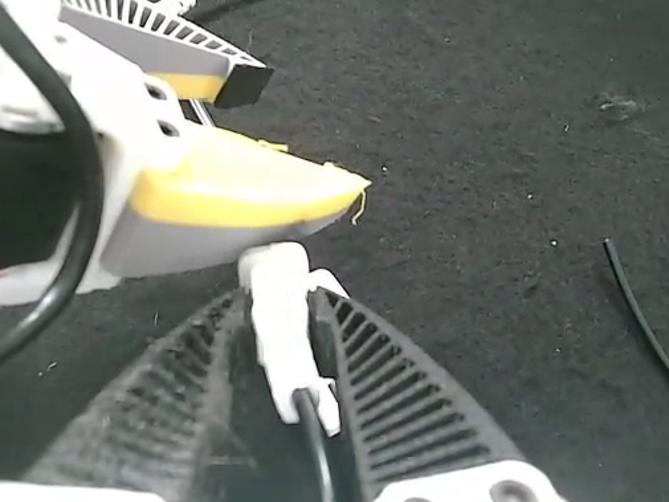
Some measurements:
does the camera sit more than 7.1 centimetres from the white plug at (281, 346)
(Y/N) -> Y
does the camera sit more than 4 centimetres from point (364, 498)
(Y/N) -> Y
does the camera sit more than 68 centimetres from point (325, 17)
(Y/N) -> N
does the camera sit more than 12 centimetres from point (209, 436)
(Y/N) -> N
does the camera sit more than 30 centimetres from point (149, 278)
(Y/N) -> N
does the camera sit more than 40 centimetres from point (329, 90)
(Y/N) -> N
